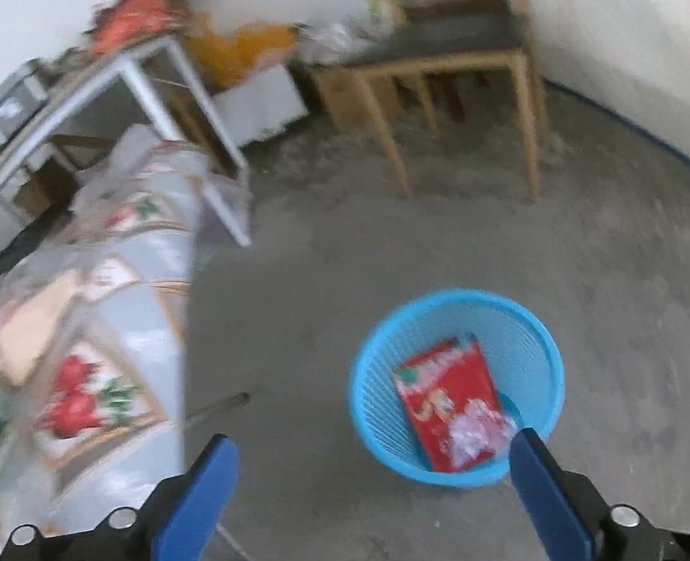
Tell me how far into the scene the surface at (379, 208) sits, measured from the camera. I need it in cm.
Around 106.7 cm.

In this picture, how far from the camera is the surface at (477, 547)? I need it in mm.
Close to 444 mm.

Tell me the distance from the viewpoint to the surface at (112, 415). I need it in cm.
Its depth is about 23.0 cm.

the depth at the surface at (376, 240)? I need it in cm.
I'd estimate 97.6 cm.

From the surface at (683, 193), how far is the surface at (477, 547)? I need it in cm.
My estimate is 97.0 cm.

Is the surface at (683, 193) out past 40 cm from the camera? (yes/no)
Yes

